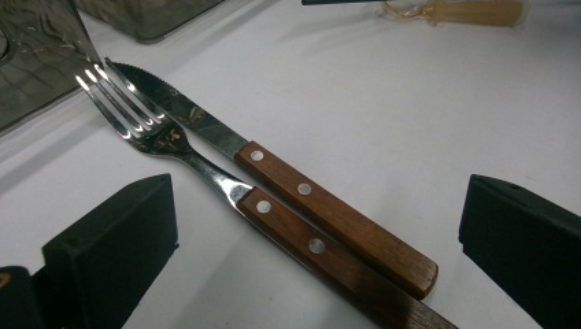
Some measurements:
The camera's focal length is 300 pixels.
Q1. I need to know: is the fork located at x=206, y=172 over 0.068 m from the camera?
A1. yes

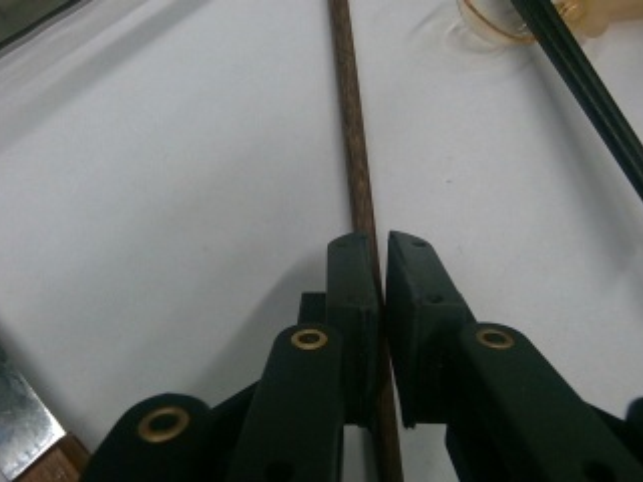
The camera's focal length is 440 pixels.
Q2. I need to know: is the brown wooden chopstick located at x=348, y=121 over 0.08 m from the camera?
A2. yes

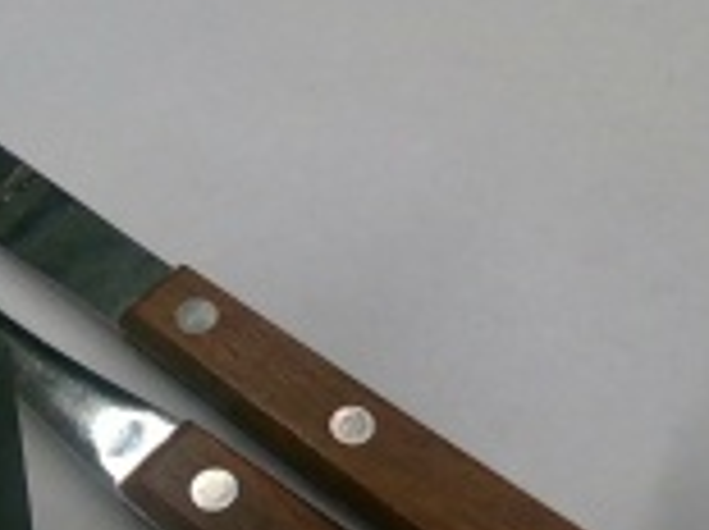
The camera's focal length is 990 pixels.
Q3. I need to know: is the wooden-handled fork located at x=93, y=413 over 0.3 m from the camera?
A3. no

